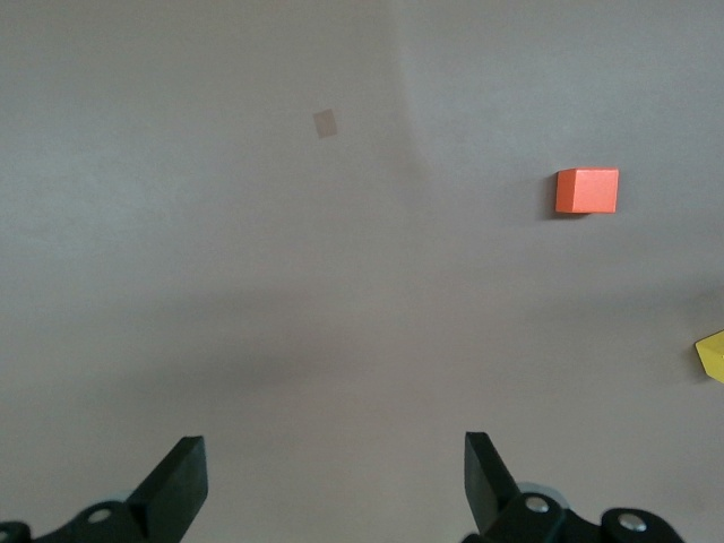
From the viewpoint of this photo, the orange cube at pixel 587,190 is 48.6 centimetres away.
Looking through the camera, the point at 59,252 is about 55.3 centimetres away.
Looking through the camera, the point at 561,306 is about 55.6 centimetres away.
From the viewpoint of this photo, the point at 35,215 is 54.5 centimetres away.
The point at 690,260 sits 54.3 centimetres from the camera.
